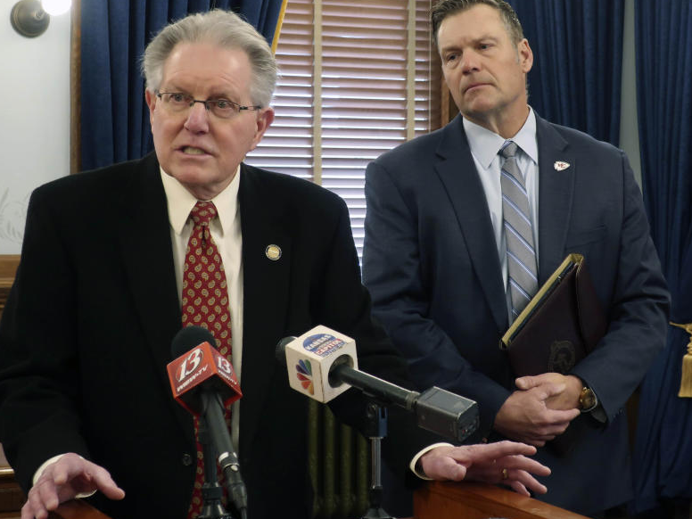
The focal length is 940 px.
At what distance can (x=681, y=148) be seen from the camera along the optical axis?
3.93 m

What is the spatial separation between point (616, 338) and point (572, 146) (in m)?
0.48

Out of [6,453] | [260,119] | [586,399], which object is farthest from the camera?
[586,399]

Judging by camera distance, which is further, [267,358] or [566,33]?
[566,33]

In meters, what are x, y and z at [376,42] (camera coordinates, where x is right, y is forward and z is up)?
(0.13, 4.06, 0.94)

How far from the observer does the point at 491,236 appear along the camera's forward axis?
2144 millimetres

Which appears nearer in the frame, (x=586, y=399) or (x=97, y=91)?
(x=586, y=399)

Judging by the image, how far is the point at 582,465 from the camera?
6.92ft

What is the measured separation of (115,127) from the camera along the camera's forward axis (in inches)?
138

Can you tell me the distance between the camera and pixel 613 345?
2.12 m

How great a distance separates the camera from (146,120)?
350 cm

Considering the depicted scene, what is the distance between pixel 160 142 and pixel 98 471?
0.60 m

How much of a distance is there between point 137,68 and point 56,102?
33cm

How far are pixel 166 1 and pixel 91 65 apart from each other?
0.36 m

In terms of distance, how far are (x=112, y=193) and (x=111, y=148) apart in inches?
73.2

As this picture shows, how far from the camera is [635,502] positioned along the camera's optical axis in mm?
3945

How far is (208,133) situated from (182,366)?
662 mm

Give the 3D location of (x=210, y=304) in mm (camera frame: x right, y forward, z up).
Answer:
(-230, 1603, -77)

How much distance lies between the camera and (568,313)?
2.05m

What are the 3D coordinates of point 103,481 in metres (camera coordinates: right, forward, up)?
(-0.32, 1.25, -0.29)

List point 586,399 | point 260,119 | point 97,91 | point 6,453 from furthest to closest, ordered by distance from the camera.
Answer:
1. point 97,91
2. point 586,399
3. point 260,119
4. point 6,453

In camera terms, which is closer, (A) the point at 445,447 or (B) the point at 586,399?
(A) the point at 445,447

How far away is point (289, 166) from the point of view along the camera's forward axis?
156 inches
